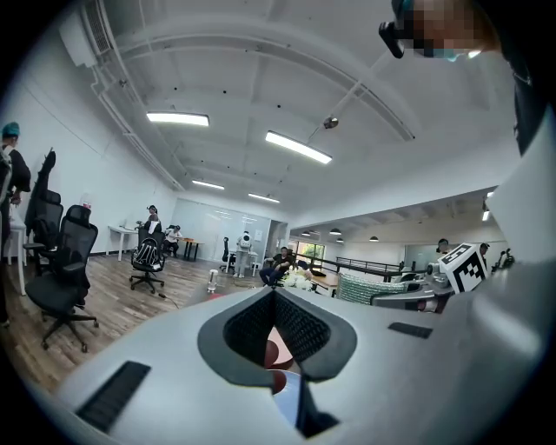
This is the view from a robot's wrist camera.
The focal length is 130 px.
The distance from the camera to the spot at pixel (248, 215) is 5.54 meters.
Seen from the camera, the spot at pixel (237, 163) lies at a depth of 4.14 meters.
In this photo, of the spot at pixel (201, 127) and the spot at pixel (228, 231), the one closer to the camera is the spot at pixel (201, 127).
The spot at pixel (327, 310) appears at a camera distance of 0.07 meters.
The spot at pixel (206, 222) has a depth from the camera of 4.91 meters.
